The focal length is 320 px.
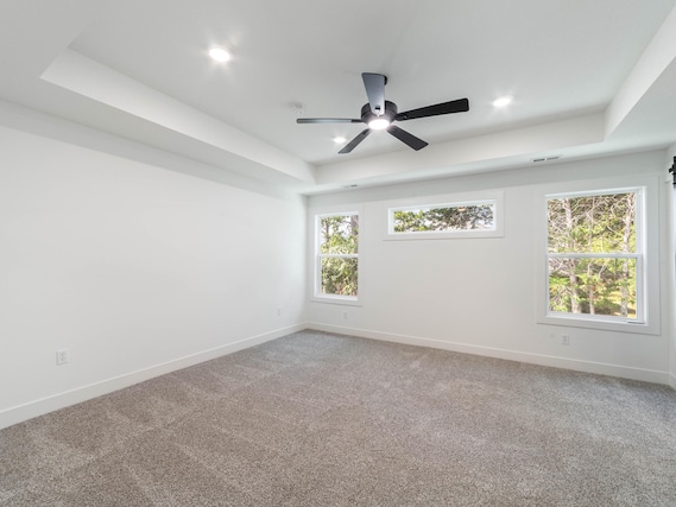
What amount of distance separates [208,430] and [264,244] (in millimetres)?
2903

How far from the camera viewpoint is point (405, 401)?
9.42 ft

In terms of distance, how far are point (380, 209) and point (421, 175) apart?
89 centimetres

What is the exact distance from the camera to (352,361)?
12.9 ft

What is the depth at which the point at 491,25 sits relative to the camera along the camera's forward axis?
1993 millimetres

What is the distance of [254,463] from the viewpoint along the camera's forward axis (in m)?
1.97

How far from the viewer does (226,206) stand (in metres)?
4.21

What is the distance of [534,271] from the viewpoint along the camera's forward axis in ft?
13.0

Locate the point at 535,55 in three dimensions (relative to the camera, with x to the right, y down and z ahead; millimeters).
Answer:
(1375, -1388, 2280)

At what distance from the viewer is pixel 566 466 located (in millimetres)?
2013

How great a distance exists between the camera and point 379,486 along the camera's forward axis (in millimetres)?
1810

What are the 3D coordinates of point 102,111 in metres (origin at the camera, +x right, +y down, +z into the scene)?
(-1.91, -1.15, 2.53)

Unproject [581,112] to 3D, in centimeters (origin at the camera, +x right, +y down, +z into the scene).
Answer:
(232, -135, 313)

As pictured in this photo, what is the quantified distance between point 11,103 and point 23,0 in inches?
53.1

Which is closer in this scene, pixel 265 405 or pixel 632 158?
pixel 265 405

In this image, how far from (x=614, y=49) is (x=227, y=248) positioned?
4124mm

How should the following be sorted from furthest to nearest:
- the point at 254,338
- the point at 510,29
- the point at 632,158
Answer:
1. the point at 254,338
2. the point at 632,158
3. the point at 510,29

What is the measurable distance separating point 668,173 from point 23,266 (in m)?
5.96

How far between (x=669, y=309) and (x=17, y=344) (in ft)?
19.5

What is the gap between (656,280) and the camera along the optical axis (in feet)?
11.3

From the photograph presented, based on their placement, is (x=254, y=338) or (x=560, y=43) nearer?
(x=560, y=43)

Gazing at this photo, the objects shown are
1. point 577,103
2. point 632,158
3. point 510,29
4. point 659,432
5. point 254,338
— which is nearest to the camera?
point 510,29
